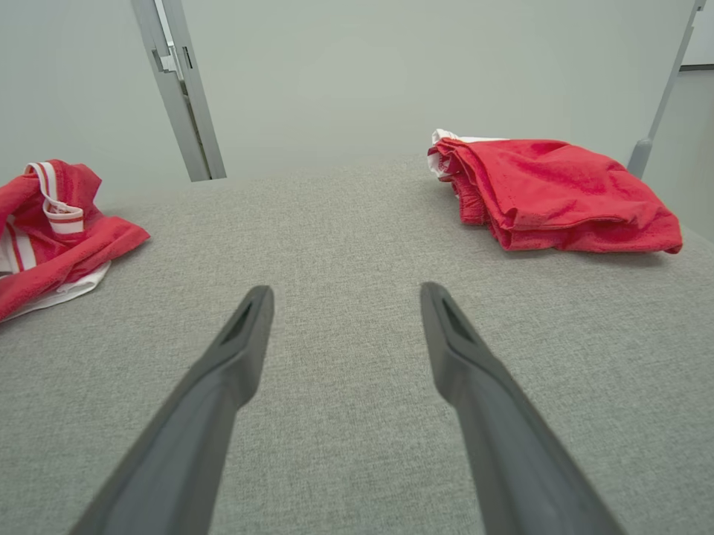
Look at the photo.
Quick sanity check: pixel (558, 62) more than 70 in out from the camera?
no

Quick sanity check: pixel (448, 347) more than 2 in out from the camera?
yes

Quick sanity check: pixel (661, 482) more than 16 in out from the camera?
no

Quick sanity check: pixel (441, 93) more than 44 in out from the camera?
no

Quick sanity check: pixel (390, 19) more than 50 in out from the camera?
no

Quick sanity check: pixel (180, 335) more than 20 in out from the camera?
no

